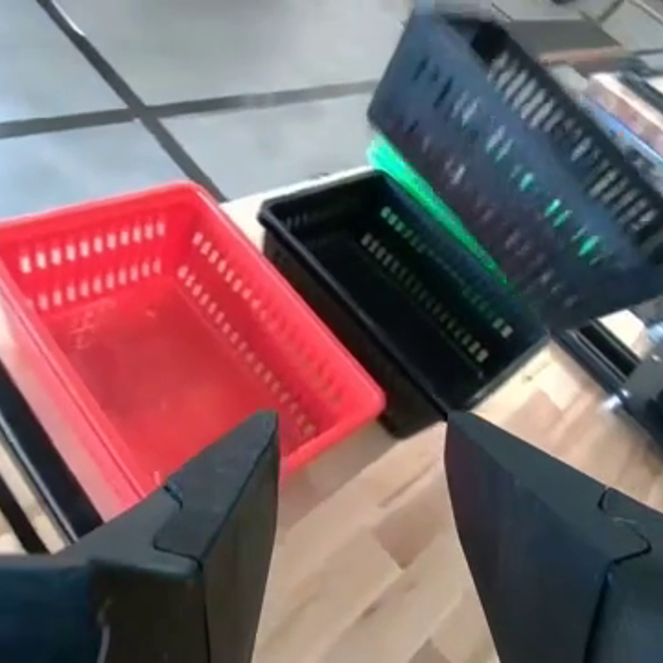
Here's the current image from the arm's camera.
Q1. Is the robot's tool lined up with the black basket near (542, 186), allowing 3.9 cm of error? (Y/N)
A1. N

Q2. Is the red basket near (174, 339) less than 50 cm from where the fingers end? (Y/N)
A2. Y

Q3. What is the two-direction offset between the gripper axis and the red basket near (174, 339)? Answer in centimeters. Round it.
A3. left 9 / down 5

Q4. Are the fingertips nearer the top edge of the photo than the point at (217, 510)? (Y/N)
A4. Y

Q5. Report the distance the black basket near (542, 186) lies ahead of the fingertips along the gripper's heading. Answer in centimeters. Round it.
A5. 18

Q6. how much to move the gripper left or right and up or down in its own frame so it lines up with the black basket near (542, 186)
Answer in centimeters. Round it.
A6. right 9 / up 3

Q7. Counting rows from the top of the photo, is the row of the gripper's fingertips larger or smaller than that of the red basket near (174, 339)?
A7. larger

